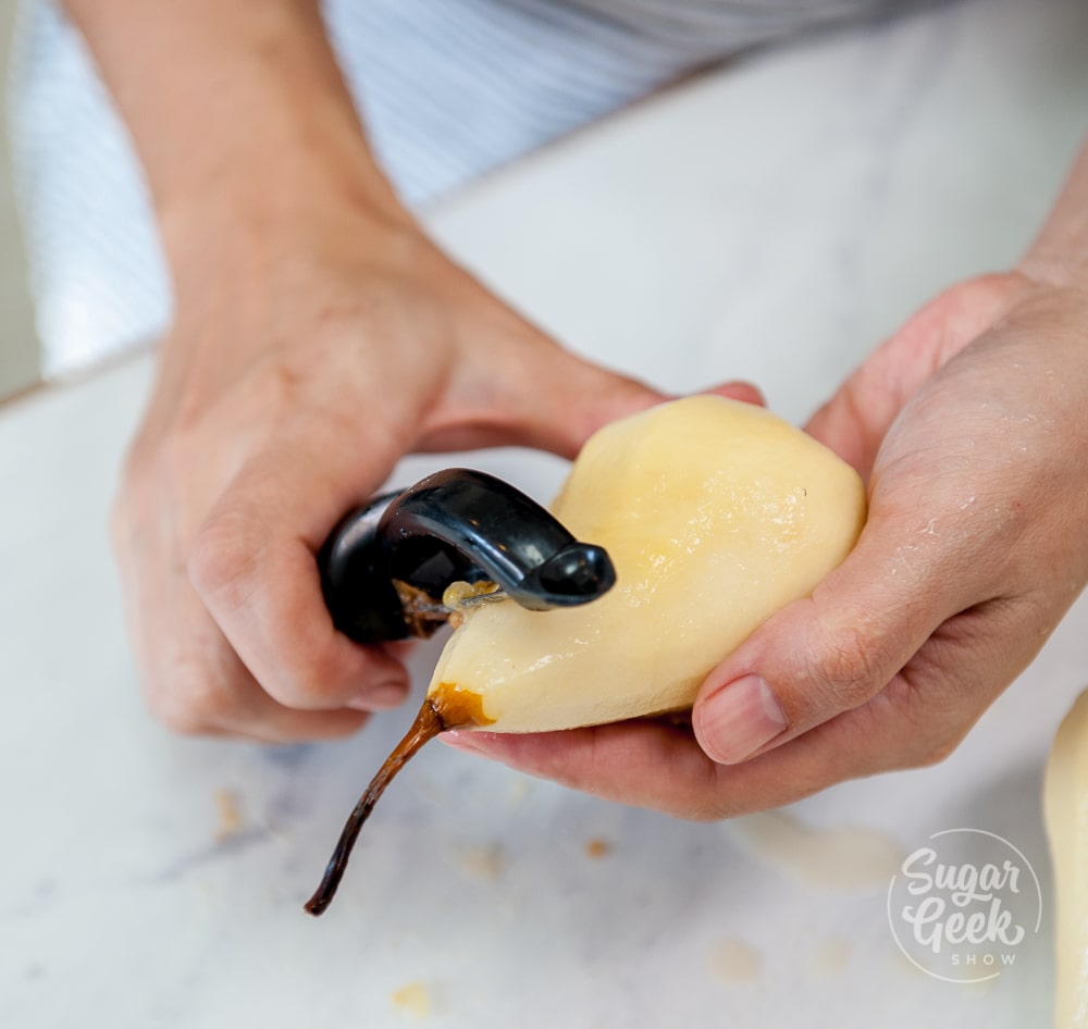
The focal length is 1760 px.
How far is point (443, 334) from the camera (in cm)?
43.4
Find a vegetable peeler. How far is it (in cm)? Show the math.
Location: (448, 553)
Endpoints: (320, 570), (601, 548)
Size in pixels = sqrt((601 - 320)^2 + (570 - 548)^2) = 282 px
Real size ≈ 5.4 cm
Depth = focal length * real size / size in pixels = 1760 * 5.4 / 282 = 33.7 cm
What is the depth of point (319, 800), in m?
0.449
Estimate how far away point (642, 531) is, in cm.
35.1
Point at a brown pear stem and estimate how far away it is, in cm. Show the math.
Location: (369, 800)
Endpoints: (308, 910), (432, 704)
Size in pixels = sqrt((432 - 308)^2 + (910 - 704)^2) = 240 px
Real size ≈ 4.6 cm
Depth = focal length * real size / size in pixels = 1760 * 4.6 / 240 = 33.7 cm
